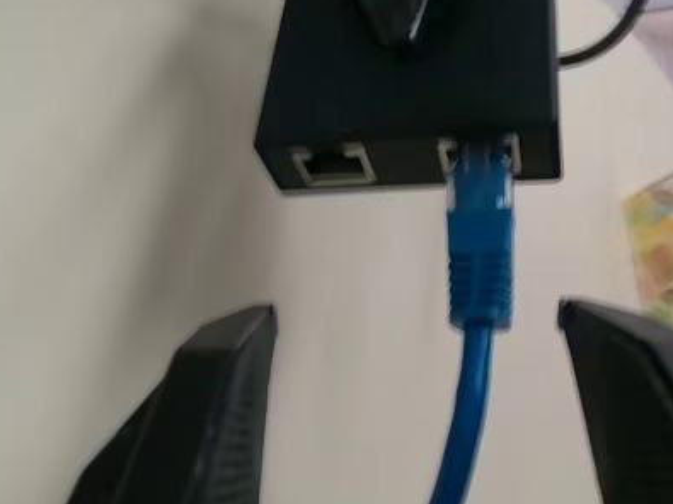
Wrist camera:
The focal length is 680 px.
Operator: need distance pixel x=667, y=194 to pixel x=115, y=140
Give it in centimetres.
Robot: 39.3 centimeters
Operator: Given pixel x=667, y=194 and pixel x=181, y=169, return the one farther from the camera.
Robot: pixel x=667, y=194
Operator: Where along the depth axis is pixel x=481, y=394, counting from the camera, in centimetres?
Robot: 11.9 centimeters
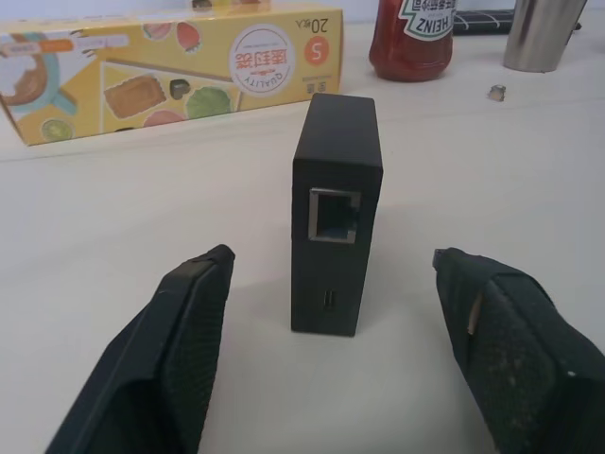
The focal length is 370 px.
Operator: need distance the small black box at x=337, y=213 to pixel x=40, y=57
Give it in centimetres.
Robot: 21.4 centimeters
Operator: Given pixel x=133, y=30 and the small black box at x=337, y=213, return the one farther from the camera.
Robot: pixel x=133, y=30
Operator: Where along the depth axis is pixel x=40, y=57, counting from the camera, in centimetres?
Robot: 20.3 centimeters
